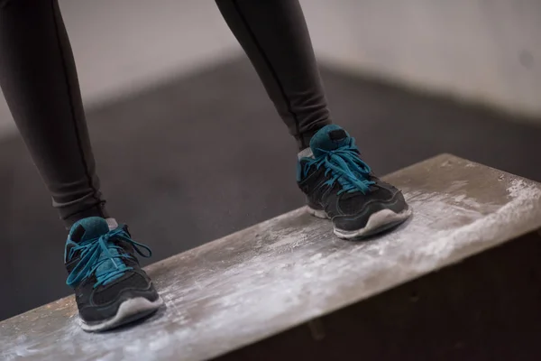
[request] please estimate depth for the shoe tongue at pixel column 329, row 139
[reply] 1.33 meters.
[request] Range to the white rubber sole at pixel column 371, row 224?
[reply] 1.22 meters.
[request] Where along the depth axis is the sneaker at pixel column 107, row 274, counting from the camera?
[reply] 1.22 meters.
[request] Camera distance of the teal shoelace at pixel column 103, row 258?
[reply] 1.24 meters.
